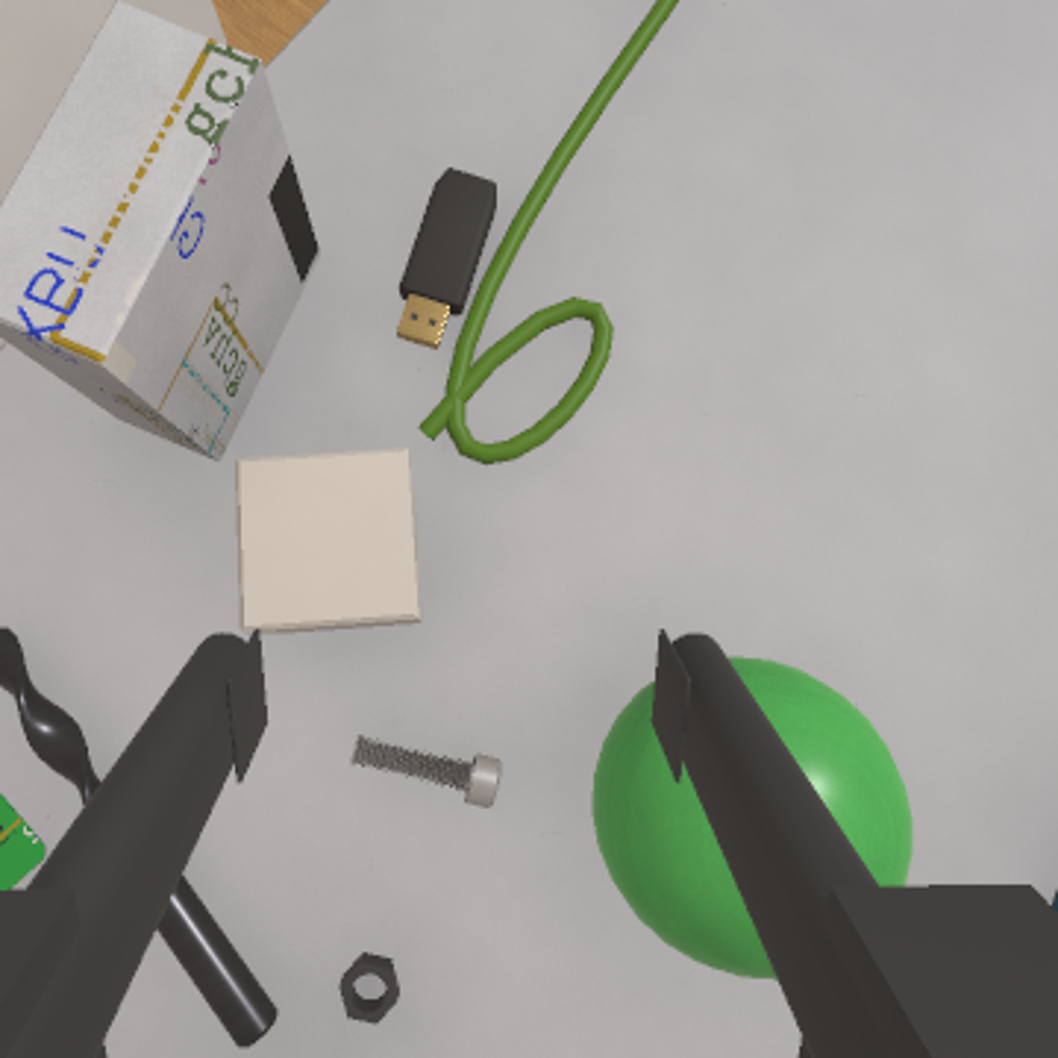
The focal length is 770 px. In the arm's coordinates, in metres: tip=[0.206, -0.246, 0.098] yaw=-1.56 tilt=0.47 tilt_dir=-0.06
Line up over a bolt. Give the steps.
Bolt: at (436, 768)
Going straight down, the gripper lands at: (453, 665)
Gap right in the image ≈ -0.004 m
Gap up in the image ≈ -0.026 m
Image right, in the arm's axes = (cos(yaw), sin(yaw)) = (cos(-1.56), sin(-1.56)) = (0.011, -1.000)
Image up, in the arm's axes = (-sin(yaw), cos(yaw)) = (1.000, 0.011)
Move = gap right × image right + gap up × image up = -0.004 × (0.011, -1.000) + (-0.026) × (1.000, 0.011) = (-0.026, 0.004) m
Target = tip + move = (0.206, -0.246) + (-0.026, 0.004) = (0.180, -0.242) m
Length of the move = √((-0.026)² + 0.004²) = 0.026 m
Lined up to begin with (within 0.02 m)? 0.026 ≥ 0.02, so no
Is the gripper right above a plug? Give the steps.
Plug: at (445, 254)
Going straight down, the gripper lands at: (453, 665)
Gap right in the image ≈ -0.003 m
Gap up in the image ≈ 0.113 m
Image right, in the arm's axes = (cos(yaw), sin(yaw)) = (cos(-1.56), sin(-1.56)) = (0.011, -1.000)
Image up, in the arm's axes = (-sin(yaw), cos(yaw)) = (1.000, 0.011)
Move = gap right × image right + gap up × image up = -0.003 × (0.011, -1.000) + 0.113 × (1.000, 0.011) = (0.113, 0.004) m
Target = tip + move = (0.206, -0.246) + (0.113, 0.004) = (0.319, -0.242) m
Length of the move = √(0.113² + 0.004²) = 0.113 m
Lined up (within 0.02 m)? 0.113 ≥ 0.02, so no
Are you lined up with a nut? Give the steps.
Nut: at (357, 1000)
Going straight down, the gripper lands at: (453, 665)
Gap right in the image ≈ -0.024 m
Gap up in the image ≈ -0.082 m
Image right, in the arm's axes = (cos(yaw), sin(yaw)) = (cos(-1.56), sin(-1.56)) = (0.011, -1.000)
Image up, in the arm's axes = (-sin(yaw), cos(yaw)) = (1.000, 0.011)
Move = gap right × image right + gap up × image up = -0.024 × (0.011, -1.000) + (-0.082) × (1.000, 0.011) = (-0.082, 0.023) m
Target = tip + move = (0.206, -0.246) + (-0.082, 0.023) = (0.124, -0.223) m
Length of the move = √((-0.082)² + 0.023²) = 0.085 m
Lined up (within 0.02 m)? 0.085 ≥ 0.02, so no
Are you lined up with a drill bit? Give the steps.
Drill bit: at (186, 909)
Going straight down, the gripper lands at: (453, 665)
Gap right in the image ≈ -0.065 m
Gap up in the image ≈ -0.058 m
Image right, in the arm's axes = (cos(yaw), sin(yaw)) = (cos(-1.56), sin(-1.56)) = (0.011, -1.000)
Image up, in the arm's axes = (-sin(yaw), cos(yaw)) = (1.000, 0.011)
Move = gap right × image right + gap up × image up = -0.065 × (0.011, -1.000) + (-0.058) × (1.000, 0.011) = (-0.059, 0.064) m
Target = tip + move = (0.206, -0.246) + (-0.059, 0.064) = (0.147, -0.182) m
Length of the move = √((-0.059)² + 0.064²) = 0.087 m
Lined up (within 0.02 m)? 0.087 ≥ 0.02, so no
